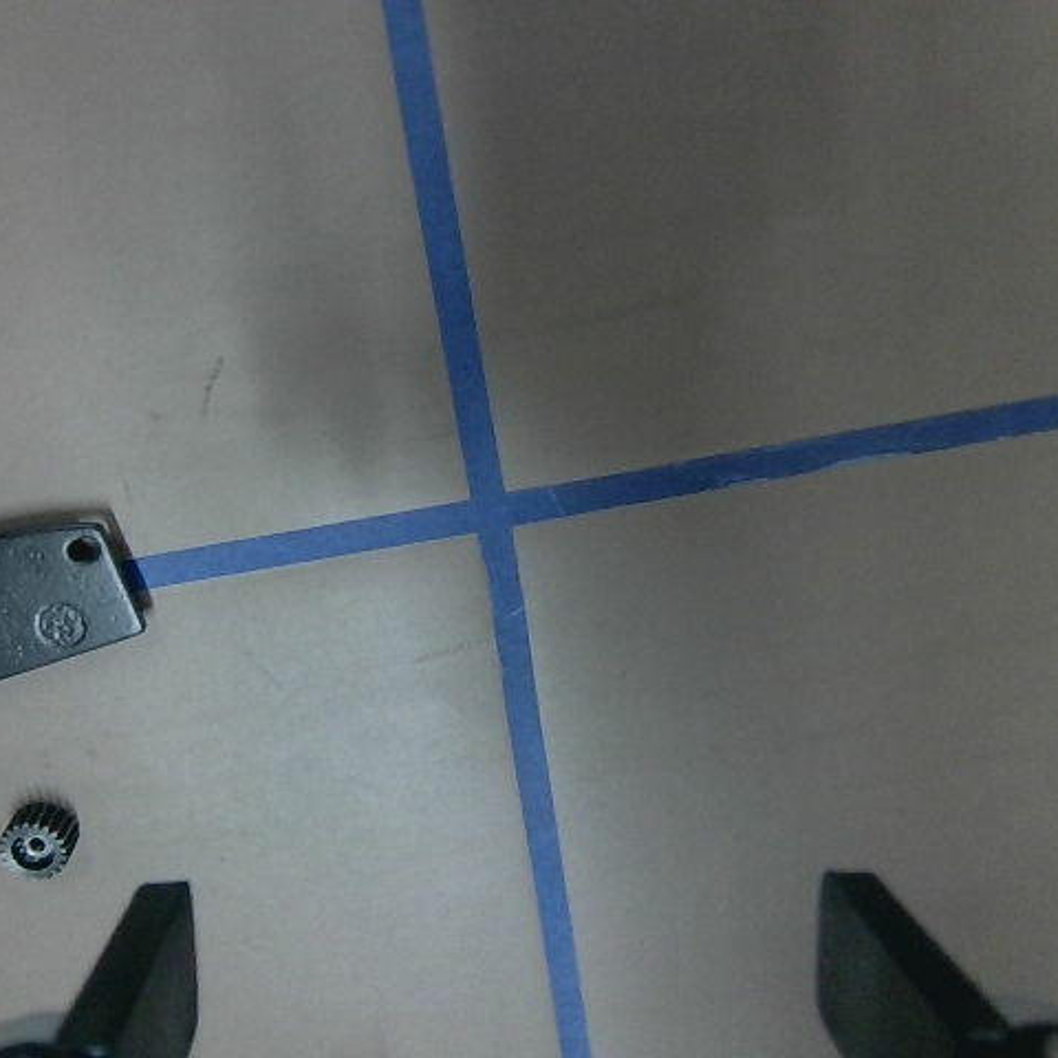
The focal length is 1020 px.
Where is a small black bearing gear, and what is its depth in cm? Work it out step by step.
Position in the image: (40, 836)
Opposite edges: (20, 876), (56, 805)
Apparent span = √((56 - 20)² + (876 - 805)²) = 80 px
Actual span ≈ 2.4 cm
Distance = focal length · actual span / apparent span = 1020 · 2.4 / 80 = 30.6 cm
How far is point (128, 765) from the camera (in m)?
0.316
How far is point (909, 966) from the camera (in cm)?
11.9
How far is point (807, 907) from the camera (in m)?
0.336
